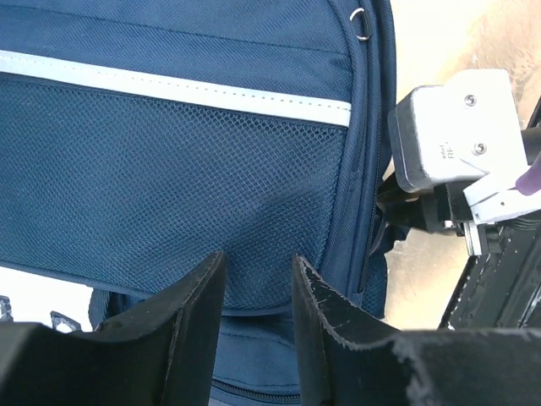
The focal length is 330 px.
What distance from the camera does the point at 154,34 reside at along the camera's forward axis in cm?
15.6

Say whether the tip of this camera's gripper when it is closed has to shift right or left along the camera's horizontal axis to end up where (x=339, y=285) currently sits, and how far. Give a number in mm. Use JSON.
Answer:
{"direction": "right", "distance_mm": 45}

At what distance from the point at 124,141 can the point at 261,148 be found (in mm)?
67

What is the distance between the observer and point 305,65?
0.490 feet

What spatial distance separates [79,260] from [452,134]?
187mm

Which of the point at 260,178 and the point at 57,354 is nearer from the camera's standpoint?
the point at 57,354

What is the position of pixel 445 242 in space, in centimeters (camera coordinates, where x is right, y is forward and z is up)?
(17.1, 33.0, -3.7)

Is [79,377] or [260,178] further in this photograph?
[260,178]

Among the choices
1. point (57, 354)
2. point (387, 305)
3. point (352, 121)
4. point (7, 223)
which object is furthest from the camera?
point (387, 305)

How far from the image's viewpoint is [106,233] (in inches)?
6.55

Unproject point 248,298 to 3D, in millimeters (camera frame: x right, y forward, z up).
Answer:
(-14, 168, -47)

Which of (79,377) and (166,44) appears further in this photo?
(166,44)

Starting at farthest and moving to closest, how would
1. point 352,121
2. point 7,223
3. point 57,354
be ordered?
1. point 7,223
2. point 352,121
3. point 57,354

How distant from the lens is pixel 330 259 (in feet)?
0.58

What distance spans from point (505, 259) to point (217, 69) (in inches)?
12.78

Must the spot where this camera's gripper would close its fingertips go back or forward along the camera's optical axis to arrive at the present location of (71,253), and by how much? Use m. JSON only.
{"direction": "forward", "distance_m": 0.025}

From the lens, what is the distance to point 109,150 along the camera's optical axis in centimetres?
15.9

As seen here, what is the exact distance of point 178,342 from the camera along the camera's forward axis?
7.6 cm

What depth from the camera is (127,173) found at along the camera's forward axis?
16.0 centimetres

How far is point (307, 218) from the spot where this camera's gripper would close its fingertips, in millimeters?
31

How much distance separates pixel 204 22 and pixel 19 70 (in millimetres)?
94

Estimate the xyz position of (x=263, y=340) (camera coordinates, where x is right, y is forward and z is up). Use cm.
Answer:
(-0.7, 18.5, -7.6)

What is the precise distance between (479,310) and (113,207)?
1.117ft

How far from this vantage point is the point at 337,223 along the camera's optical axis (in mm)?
161

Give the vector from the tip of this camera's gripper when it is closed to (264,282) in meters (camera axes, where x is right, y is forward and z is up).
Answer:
(0.002, 0.018, -0.015)

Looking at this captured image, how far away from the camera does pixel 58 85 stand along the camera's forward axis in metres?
0.16

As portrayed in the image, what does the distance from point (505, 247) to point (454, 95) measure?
0.26 metres
